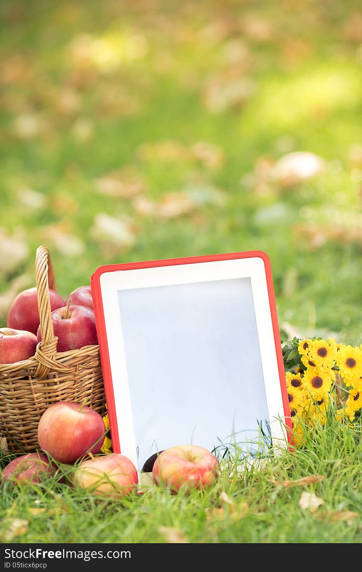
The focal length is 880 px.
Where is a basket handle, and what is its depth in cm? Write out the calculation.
Position in the image: (45, 312)
Edge pixels: (43, 246), (45, 375)
Apparent size = √((45 − 43)² + (375 − 246)²) = 129 px
Physical size ≈ 12.8 cm
Depth = focal length × physical size ÷ apparent size = 880 × 12.8 ÷ 129 = 87.3 cm
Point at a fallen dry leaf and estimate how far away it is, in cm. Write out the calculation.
Position in the image: (297, 168)
Edge pixels: (270, 177), (323, 159)
Apparent size = √((323 − 270)² + (177 − 159)²) = 56 px
Physical size ≈ 11.0 cm
Depth = focal length × physical size ÷ apparent size = 880 × 11.0 ÷ 56 = 172.9 cm
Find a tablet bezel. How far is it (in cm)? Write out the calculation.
Position in the image: (179, 276)
Edge pixels: (99, 336), (277, 326)
Apparent size = √((277 − 99)² + (336 − 326)²) = 178 px
Physical size ≈ 19.0 cm
Depth = focal length × physical size ÷ apparent size = 880 × 19.0 ÷ 178 = 93.9 cm
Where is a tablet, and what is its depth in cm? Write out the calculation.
Position in the image: (192, 356)
Edge pixels: (154, 261), (231, 455)
Apparent size = √((231 − 154)² + (455 − 261)²) = 209 px
Physical size ≈ 22.1 cm
Depth = focal length × physical size ÷ apparent size = 880 × 22.1 ÷ 209 = 93.1 cm
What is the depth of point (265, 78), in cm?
203.5
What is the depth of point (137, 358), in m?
0.923
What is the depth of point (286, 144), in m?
1.851
